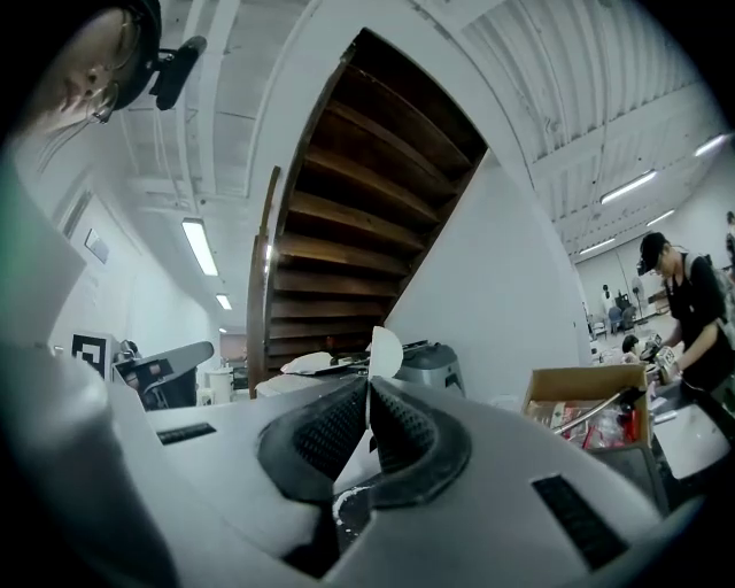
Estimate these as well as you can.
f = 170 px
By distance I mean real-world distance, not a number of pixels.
Work out how far the spot at pixel column 417, row 289 is from the spot at pixel column 431, row 270.
Answer:
approximately 0.24 m
From where the camera sits, does the spot at pixel column 439, row 215 lie nearer than the spot at pixel column 520, row 241?
Answer:
no
Need the camera-distance difference: the spot at pixel column 417, row 289 minus the spot at pixel column 391, row 392.
Answer:
approximately 1.56 m
need distance the spot at pixel column 318, row 284 to the spot at pixel column 520, row 241
Answer:
approximately 1.54 m
Can you estimate how far the spot at pixel column 489, row 194 is from the spot at pixel column 391, row 392?
Answer:
approximately 1.64 m
Please identify which of the spot at pixel column 318, row 284 and the spot at pixel column 431, row 270 is nearest the camera.
Answer:
the spot at pixel column 318, row 284
Give me the range from the camera to the spot at pixel column 489, row 194.
Answer:
approximately 1.12 m
